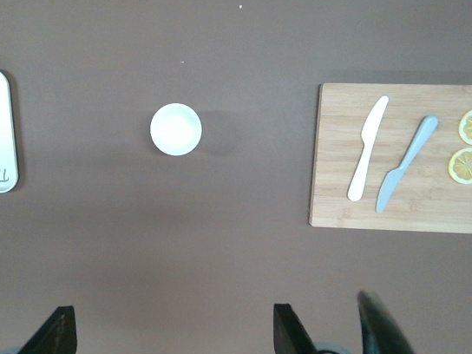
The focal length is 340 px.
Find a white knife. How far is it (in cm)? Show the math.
Pixel: (370, 127)
Edge pixels: (352, 199), (379, 99)
Size in pixels = sqrt((379 - 352)^2 + (199 - 99)^2) = 104 px
True size: about 16.6 cm
Distance from the camera = focal length * true size / size in pixels = 340 * 16.6 / 104 = 54.3 cm
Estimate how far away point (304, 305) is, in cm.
61.0
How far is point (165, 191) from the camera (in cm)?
59.5
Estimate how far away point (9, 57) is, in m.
0.577
